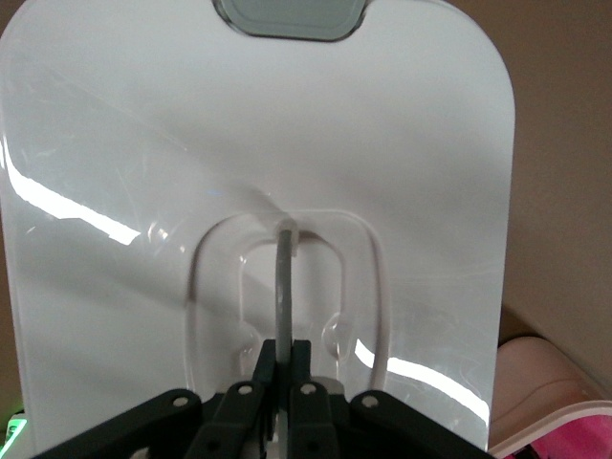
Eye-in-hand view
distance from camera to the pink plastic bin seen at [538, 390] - 41.6cm
